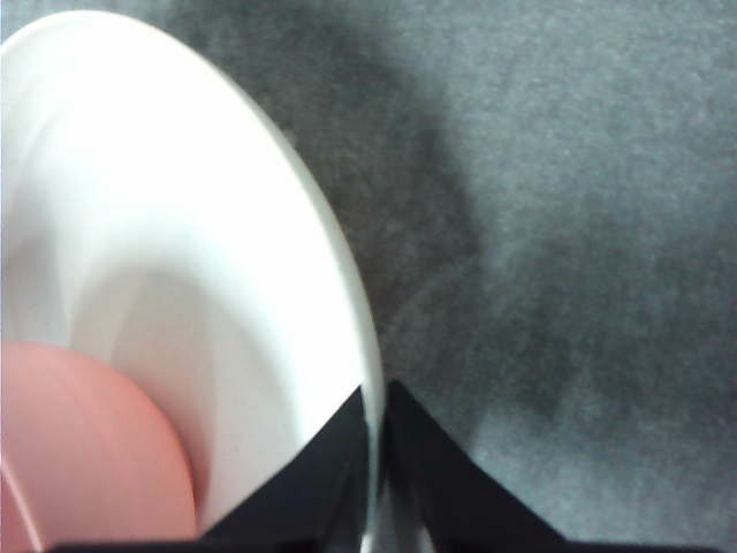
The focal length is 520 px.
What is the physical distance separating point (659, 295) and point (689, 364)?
1.4cm

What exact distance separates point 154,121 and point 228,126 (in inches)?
1.11

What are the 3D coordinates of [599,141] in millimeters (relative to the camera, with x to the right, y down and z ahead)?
(46, -28, 108)

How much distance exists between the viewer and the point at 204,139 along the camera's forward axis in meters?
0.14

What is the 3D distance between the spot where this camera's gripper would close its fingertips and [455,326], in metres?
0.03

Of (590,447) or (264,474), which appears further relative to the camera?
(264,474)

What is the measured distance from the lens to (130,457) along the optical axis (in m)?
0.13

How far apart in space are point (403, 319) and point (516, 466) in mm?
44

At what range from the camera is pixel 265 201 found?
13.1cm

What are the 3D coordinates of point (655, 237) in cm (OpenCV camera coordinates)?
(5.5, -0.7, 10.4)

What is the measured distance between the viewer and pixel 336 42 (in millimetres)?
142

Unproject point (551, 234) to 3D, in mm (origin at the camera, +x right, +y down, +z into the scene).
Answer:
(38, -9, 114)

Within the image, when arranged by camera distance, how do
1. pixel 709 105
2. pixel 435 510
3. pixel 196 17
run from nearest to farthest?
pixel 435 510 → pixel 709 105 → pixel 196 17

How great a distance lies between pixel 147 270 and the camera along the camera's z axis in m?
0.16

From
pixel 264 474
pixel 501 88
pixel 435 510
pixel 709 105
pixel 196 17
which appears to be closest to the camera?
pixel 435 510

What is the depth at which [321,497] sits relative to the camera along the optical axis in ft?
0.25

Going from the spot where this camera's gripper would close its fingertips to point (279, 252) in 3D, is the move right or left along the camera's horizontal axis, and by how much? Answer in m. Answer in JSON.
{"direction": "left", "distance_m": 0.026}

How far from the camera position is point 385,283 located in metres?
0.14

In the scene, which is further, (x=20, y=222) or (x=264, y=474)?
(x=20, y=222)

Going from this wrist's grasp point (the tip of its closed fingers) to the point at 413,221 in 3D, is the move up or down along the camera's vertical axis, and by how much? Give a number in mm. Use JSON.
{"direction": "up", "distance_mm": 43}

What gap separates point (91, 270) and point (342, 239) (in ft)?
0.34

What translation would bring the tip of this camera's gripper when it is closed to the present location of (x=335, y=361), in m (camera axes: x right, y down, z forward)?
(-0.011, -0.008, 0.006)

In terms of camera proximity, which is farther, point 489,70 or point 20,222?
point 20,222

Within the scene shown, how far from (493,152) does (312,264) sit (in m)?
0.05

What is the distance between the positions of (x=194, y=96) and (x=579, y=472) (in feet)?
0.42

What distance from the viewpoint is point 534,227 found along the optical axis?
0.381ft

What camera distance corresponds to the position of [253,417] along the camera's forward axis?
0.14m
